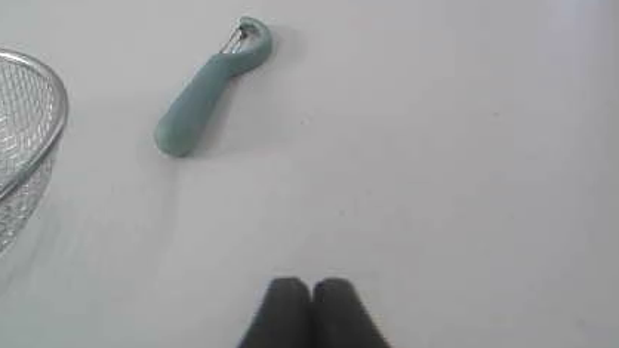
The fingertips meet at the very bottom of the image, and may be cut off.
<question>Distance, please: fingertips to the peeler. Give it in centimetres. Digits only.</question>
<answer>35.6</answer>
